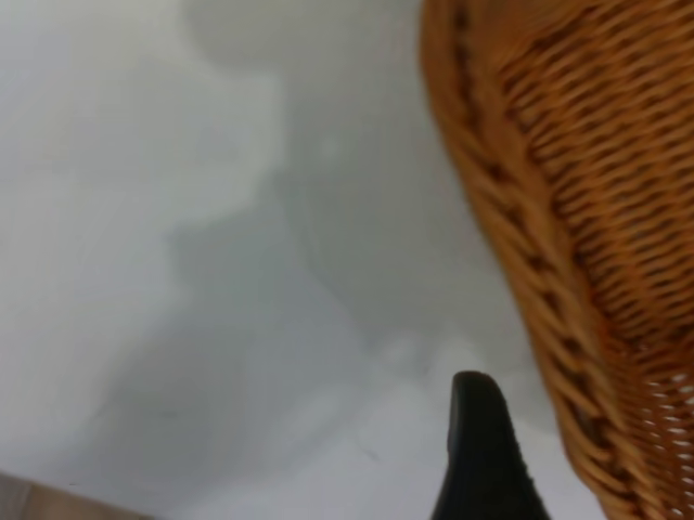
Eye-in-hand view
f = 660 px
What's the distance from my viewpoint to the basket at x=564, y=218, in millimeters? 241 mm
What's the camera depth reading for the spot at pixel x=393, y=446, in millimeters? 273 mm
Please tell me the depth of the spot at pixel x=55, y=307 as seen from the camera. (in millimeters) 248 mm
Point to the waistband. Waistband not found
